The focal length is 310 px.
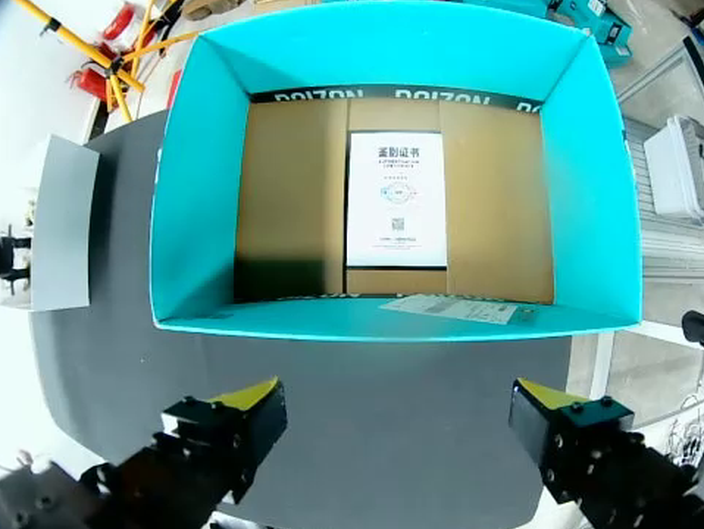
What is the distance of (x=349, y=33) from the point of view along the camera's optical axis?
0.793 feet

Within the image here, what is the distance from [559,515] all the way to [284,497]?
5.177ft

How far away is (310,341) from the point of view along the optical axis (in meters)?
0.36

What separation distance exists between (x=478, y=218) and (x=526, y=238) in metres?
0.06

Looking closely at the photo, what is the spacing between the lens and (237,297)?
367mm

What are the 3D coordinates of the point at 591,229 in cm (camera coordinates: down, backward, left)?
(-3.7, -23.4, -23.0)

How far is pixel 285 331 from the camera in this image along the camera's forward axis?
0.20 meters

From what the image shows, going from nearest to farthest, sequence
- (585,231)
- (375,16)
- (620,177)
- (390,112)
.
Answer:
1. (620,177)
2. (375,16)
3. (585,231)
4. (390,112)

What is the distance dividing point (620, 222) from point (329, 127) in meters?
0.34

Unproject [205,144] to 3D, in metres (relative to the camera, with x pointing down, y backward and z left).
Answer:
(-0.125, -0.284, 0.159)

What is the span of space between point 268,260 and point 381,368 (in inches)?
7.25

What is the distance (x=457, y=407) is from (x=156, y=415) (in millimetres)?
471

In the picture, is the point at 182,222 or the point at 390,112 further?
the point at 390,112

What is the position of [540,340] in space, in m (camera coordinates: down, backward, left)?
(0.092, -0.318, -0.226)

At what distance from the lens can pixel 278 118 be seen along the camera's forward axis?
1.207 feet

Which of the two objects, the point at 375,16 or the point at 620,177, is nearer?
the point at 620,177

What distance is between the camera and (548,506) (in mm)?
932

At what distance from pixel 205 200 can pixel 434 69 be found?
0.921ft

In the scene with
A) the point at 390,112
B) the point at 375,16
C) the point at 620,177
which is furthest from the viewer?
the point at 390,112

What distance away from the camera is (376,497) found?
0.34 meters

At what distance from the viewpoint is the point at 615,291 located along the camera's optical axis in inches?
7.76

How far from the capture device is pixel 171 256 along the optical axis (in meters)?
0.24
